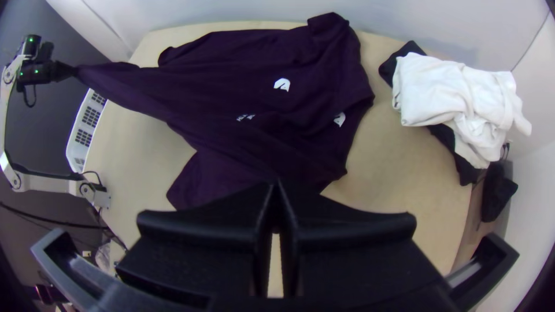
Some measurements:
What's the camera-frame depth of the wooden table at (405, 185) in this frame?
30.0 centimeters
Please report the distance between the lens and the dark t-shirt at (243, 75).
43.6 centimeters
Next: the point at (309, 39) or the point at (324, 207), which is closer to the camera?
The point at (324, 207)
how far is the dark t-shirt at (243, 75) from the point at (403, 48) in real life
38.2 centimeters
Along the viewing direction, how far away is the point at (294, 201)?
6.3 centimeters
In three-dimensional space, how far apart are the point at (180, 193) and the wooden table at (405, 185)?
45.4 centimeters
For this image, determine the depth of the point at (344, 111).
36.0 centimeters
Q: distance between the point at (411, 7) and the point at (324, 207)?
55.4 centimeters
